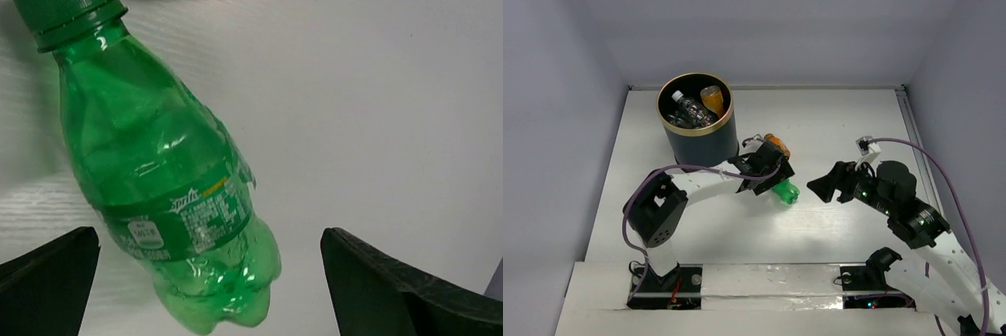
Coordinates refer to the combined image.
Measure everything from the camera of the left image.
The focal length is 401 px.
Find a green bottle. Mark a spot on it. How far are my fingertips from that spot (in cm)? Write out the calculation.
Where the fingertips would meet: at (207, 234), depth ≈ 14.9 cm
Green bottle: at (160, 175), depth ≈ 13.4 cm
Ahead = object depth − fingertip depth = 13.4 − 14.9 = -1.5 cm
Right of the fingertips ≈ -1.5 cm
Down from the fingertips ≈ -2.1 cm
Distance = √(ahead² + right² + down²) = √((-1.5)² + (-1.5)² + (-2.1)²) = 3.0 cm
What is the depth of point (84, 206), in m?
0.181
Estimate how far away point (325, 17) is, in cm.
21.1
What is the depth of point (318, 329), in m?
0.330
